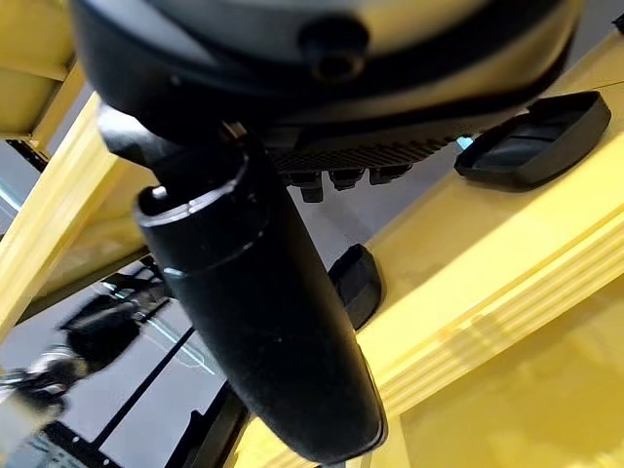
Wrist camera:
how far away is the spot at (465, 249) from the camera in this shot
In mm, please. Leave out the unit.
356
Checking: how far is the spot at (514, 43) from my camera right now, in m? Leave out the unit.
0.047
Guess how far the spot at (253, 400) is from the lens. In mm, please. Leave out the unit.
71
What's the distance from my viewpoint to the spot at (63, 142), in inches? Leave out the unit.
10.7
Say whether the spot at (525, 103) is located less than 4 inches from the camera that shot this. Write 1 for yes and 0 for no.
1
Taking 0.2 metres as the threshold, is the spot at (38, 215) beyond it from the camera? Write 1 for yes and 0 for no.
1
